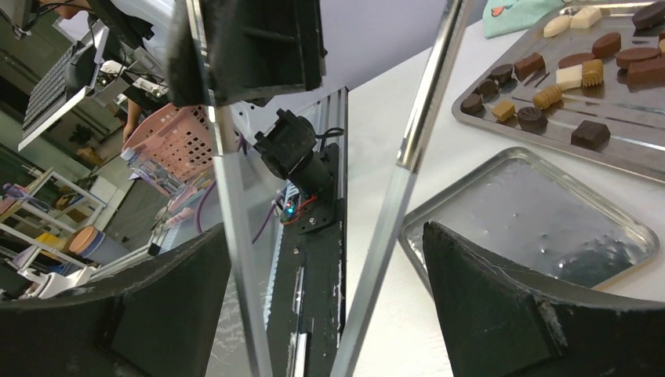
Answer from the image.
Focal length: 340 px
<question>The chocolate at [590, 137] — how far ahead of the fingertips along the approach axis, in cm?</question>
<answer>18.6 cm</answer>
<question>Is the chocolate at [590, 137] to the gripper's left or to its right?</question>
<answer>right</answer>
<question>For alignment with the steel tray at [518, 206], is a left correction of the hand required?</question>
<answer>no</answer>
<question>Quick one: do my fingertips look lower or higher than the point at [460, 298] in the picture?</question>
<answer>higher</answer>
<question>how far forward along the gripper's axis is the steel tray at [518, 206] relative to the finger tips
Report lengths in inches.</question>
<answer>5.3 in</answer>
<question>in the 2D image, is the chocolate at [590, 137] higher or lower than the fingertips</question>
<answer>higher</answer>
